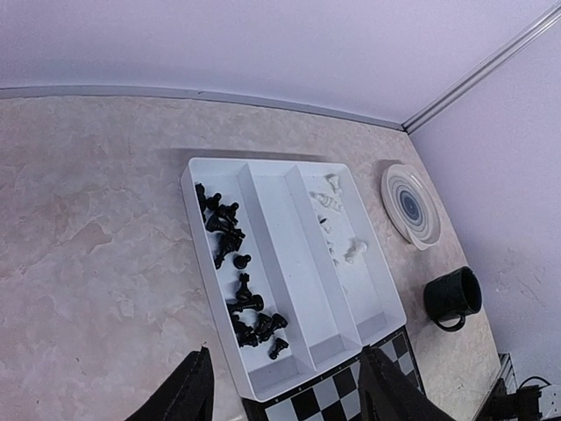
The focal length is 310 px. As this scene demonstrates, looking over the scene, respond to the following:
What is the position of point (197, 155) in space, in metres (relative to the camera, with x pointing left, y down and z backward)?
(0.107, -0.071, -0.382)

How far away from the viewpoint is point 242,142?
435 millimetres

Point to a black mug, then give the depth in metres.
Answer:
[451, 298], 0.462 metres

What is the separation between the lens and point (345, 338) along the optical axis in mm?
370

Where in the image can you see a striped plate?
(410, 203)

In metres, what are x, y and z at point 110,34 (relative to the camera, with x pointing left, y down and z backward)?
(0.213, -0.220, -0.302)

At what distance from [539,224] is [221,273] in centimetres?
76.4

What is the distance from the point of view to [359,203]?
0.47 m

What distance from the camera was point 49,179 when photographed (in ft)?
0.86

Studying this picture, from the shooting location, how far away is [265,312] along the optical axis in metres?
0.34

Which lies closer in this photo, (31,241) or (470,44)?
(31,241)

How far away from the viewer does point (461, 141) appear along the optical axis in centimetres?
74.3

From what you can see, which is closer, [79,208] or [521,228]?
[79,208]

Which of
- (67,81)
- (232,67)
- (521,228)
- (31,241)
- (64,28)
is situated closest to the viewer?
(31,241)

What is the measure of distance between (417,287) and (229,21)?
20.90 inches

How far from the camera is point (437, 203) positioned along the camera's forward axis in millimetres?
719

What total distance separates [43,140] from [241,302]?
0.29 m

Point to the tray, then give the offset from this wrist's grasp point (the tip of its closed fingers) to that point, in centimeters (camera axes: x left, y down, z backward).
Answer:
(307,289), offset (-3.1, 4.9, -28.8)

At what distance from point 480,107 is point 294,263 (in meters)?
0.69

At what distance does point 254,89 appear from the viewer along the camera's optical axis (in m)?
0.52
